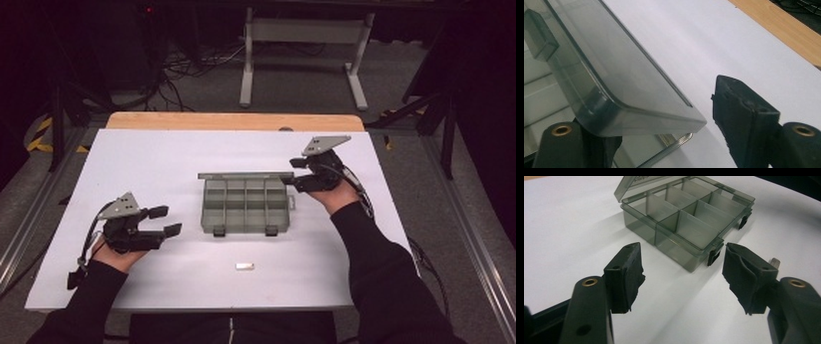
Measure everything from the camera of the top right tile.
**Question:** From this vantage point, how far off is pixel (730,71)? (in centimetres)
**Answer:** It's roughly 27cm from the lens.

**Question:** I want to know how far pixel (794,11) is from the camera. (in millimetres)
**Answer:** 1573mm.

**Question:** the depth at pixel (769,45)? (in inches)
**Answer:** 12in from the camera.

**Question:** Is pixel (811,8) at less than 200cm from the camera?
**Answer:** yes

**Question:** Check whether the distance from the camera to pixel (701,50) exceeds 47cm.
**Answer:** no

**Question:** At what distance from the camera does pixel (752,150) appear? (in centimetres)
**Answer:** Roughly 8cm.

